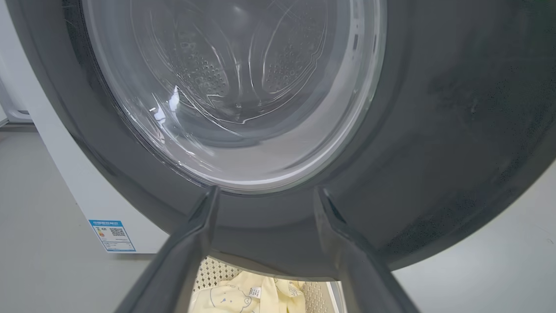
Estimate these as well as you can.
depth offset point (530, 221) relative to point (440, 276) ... 0.197 m
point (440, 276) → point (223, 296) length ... 0.508 m
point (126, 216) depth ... 0.444 m
